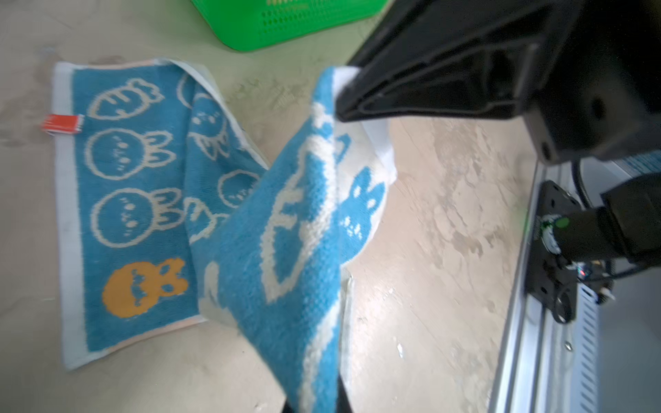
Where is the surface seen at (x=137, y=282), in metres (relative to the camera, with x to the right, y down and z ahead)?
(-0.147, 0.064, 0.190)

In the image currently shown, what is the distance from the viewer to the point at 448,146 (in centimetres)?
35.3

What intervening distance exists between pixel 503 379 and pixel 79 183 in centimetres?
45.7

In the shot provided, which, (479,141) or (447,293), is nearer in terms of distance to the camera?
(447,293)

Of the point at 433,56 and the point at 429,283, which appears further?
the point at 429,283

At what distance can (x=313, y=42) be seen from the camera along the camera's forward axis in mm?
343

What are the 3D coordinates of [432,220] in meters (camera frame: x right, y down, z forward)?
(0.148, 0.026, 0.297)

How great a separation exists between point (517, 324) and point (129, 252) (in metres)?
0.423

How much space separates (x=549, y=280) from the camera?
30.6 cm

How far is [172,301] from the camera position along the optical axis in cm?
19.2

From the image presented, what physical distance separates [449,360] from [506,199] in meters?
0.242

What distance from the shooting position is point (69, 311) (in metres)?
0.172

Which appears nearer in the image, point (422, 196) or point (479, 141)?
point (422, 196)

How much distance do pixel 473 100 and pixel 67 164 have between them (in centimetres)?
30.6

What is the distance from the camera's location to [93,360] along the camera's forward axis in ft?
0.550

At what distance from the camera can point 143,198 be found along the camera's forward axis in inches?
8.30

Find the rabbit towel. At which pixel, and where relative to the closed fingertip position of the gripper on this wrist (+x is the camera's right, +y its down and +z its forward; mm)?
(143, 200), offset (-157, -50, 116)

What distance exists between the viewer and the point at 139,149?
22.4cm
